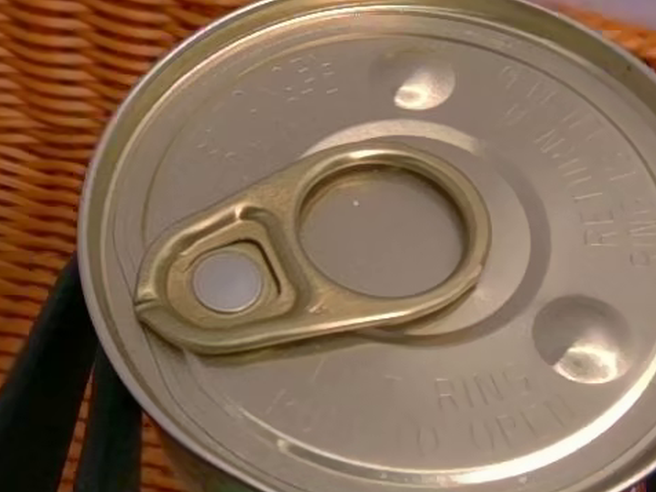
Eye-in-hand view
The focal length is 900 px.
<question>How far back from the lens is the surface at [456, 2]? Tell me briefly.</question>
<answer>About 0.115 meters.</answer>
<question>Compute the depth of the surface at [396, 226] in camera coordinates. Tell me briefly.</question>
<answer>Roughly 0.099 meters from the viewpoint.</answer>
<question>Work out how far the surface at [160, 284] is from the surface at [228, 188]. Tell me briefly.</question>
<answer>Around 0.015 meters.</answer>
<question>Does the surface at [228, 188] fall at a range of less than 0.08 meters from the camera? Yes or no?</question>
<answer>No</answer>
